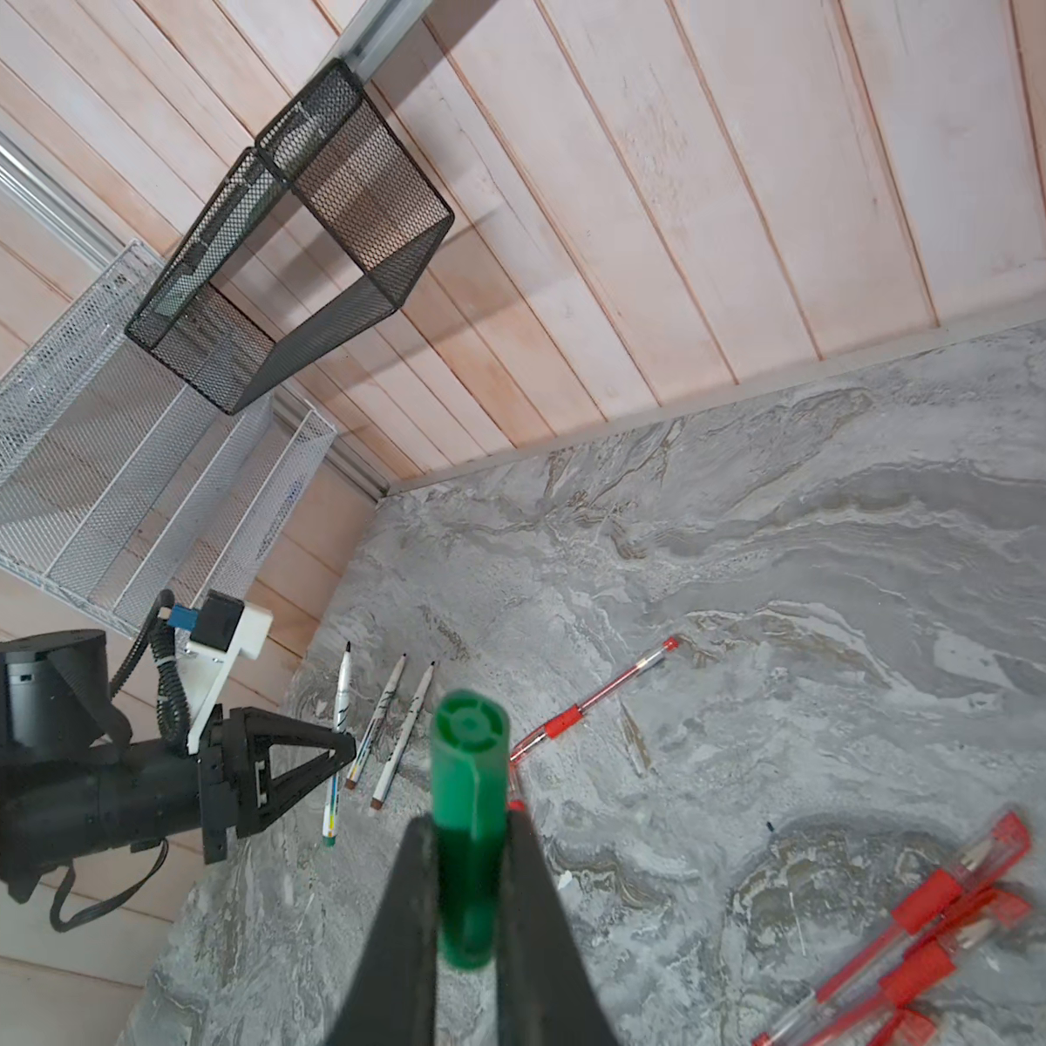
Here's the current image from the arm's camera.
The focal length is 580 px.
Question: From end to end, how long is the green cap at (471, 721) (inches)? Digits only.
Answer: 1.6

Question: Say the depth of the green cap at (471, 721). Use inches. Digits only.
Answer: 3.3

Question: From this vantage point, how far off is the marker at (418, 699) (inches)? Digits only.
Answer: 22.0

